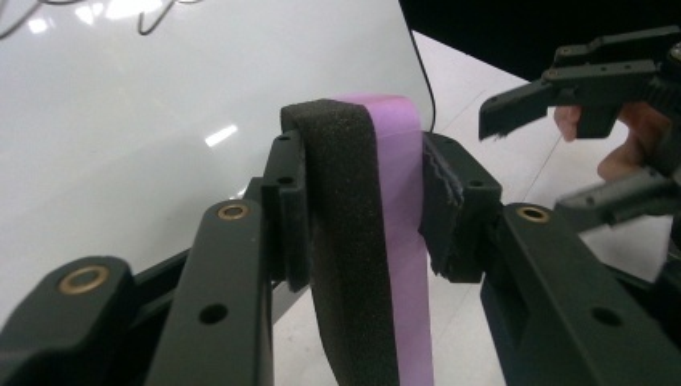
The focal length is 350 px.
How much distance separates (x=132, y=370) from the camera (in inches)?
2.35

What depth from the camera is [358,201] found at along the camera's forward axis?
0.10 m

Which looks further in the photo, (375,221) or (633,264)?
(633,264)

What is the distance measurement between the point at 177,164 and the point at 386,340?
11.5cm

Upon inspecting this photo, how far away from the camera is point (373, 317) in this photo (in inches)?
4.07

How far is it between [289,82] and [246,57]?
0.03 meters

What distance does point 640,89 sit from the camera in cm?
17.7

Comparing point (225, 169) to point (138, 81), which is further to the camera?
point (225, 169)

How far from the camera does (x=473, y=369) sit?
199mm

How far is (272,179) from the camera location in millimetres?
81

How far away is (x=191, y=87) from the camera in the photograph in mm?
160

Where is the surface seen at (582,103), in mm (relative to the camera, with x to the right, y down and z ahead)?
(132, -49, 190)

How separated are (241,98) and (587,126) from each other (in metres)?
0.20

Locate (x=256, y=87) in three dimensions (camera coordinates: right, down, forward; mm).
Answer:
(-44, -55, 182)

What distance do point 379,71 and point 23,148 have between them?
199 mm

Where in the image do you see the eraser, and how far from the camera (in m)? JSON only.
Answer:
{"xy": [402, 200], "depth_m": 0.102}

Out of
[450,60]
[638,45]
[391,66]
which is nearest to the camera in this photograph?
[638,45]

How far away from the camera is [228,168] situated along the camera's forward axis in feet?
0.56
